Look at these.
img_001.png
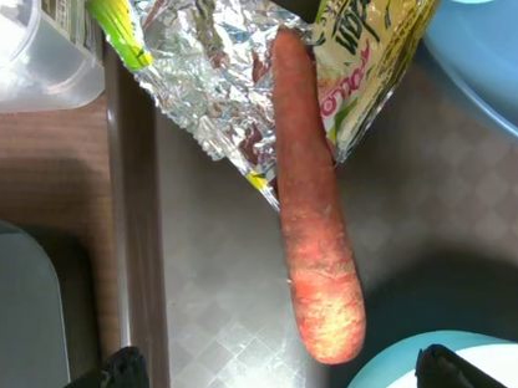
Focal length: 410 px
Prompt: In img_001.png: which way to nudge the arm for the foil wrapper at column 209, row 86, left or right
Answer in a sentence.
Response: In the photo, the foil wrapper at column 209, row 86 is found to the left of the gripper.

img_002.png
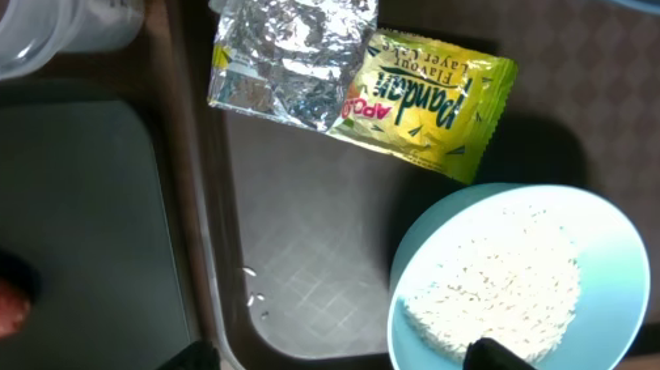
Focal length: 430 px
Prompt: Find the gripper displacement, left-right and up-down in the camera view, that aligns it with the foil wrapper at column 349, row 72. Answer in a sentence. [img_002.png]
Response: The in-plane displacement between the gripper axis and the foil wrapper at column 349, row 72 amounts to 0.5 centimeters right and 4.6 centimeters up.

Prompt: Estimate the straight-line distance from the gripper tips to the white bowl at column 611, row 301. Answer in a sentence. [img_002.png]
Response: The white bowl at column 611, row 301 sits 16.9 centimeters from the gripper's fingertips.

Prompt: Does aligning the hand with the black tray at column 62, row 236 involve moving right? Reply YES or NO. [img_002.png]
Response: NO

